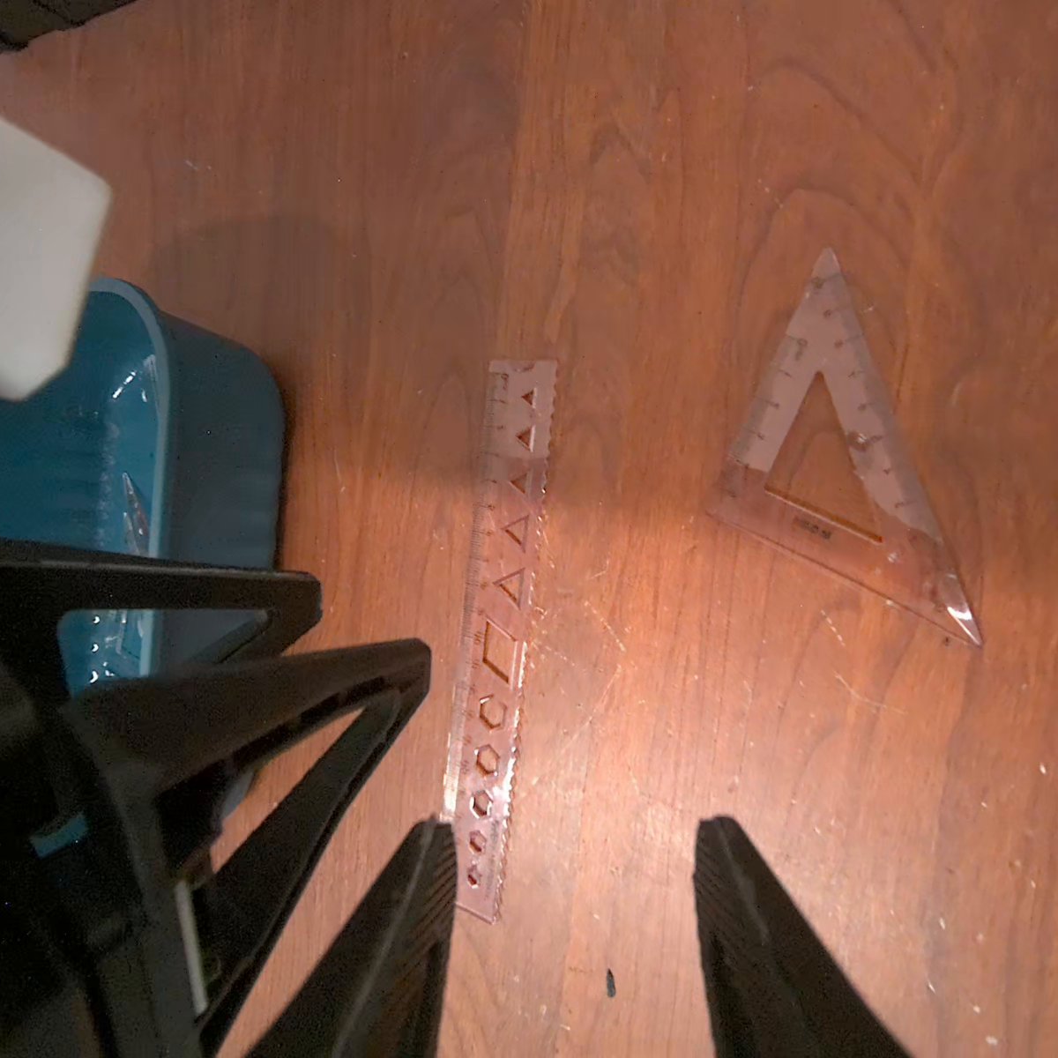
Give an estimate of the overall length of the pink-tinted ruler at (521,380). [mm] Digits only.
205
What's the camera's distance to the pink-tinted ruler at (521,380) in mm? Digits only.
231
